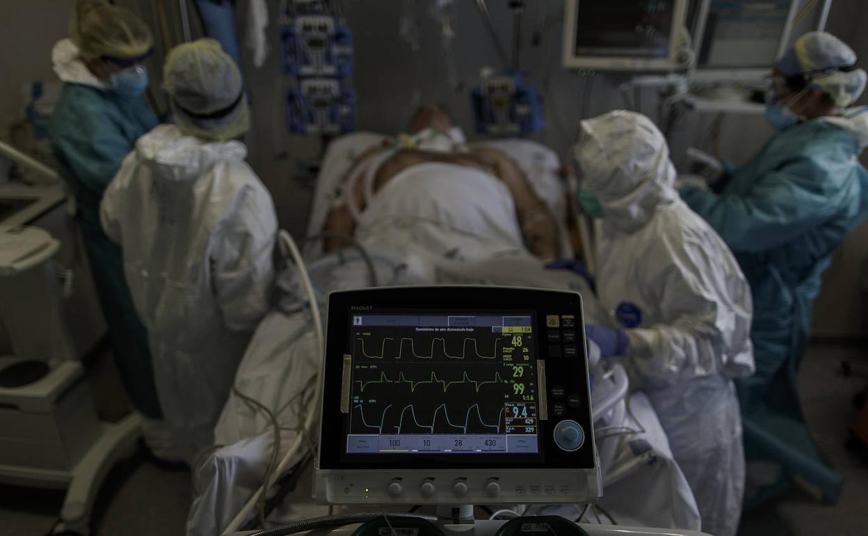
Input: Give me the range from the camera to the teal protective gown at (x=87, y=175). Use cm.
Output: 254.1 centimetres
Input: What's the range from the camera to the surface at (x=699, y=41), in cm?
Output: 318.5 centimetres
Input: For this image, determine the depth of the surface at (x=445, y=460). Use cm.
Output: 147.7 centimetres
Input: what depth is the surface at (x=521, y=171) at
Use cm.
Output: 357.3 centimetres
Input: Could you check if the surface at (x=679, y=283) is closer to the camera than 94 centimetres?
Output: no
